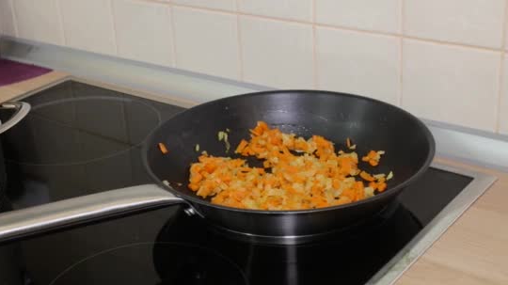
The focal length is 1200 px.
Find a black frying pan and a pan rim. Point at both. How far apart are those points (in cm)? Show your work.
Black frying pan: at (298, 121), depth ~ 127.5 cm
Pan rim: at (306, 211), depth ~ 106.6 cm
Gap across the image ~ 8.6 cm
Depth gap = 127.5 - 106.6 = 20.9 cm
Total distance = sqrt(gap across the image**2 + depth gap**2) = sqrt(8.6**2 + 20.9**2) = 22.6 cm
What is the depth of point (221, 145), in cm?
127.3
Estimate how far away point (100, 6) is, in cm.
150.3
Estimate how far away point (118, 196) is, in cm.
108.1
